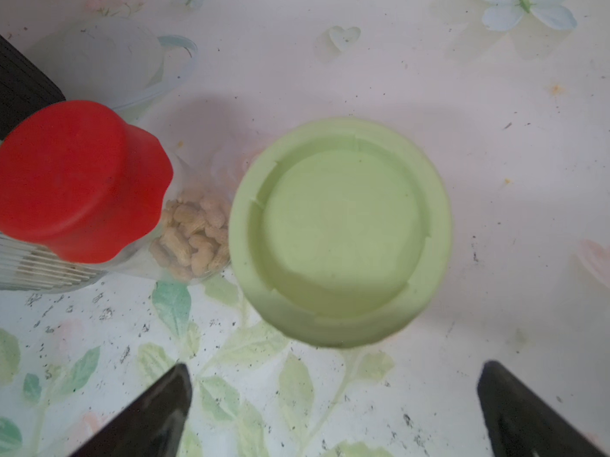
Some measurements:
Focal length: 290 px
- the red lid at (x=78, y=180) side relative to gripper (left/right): Left
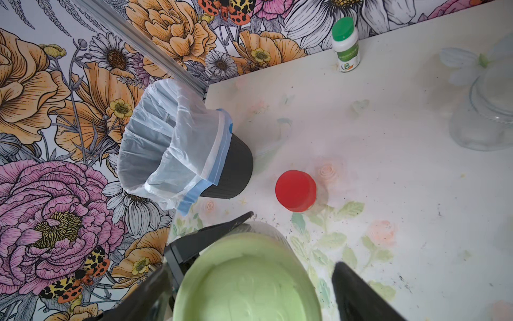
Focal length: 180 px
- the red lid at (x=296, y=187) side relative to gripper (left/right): Right
